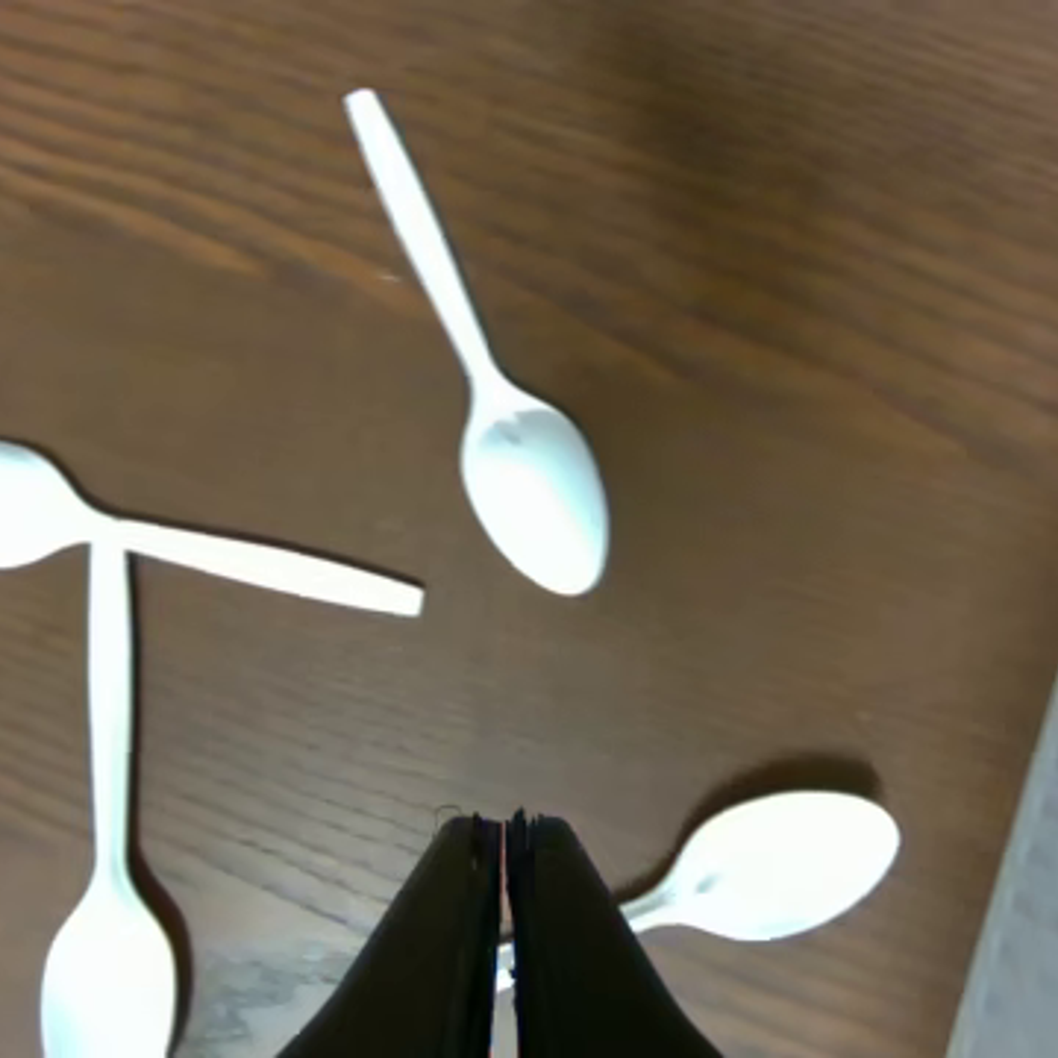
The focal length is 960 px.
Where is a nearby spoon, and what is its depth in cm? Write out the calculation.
Position in the image: (768, 865)
Opposite edges: (671, 866), (891, 866)
Apparent size = 891 - 671 = 220 px
Actual size ≈ 6.1 cm
Distance = focal length · actual size / apparent size = 960 · 6.1 / 220 = 26.6 cm
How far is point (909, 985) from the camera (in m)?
0.273
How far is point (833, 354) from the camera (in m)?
0.291
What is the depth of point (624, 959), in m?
0.064
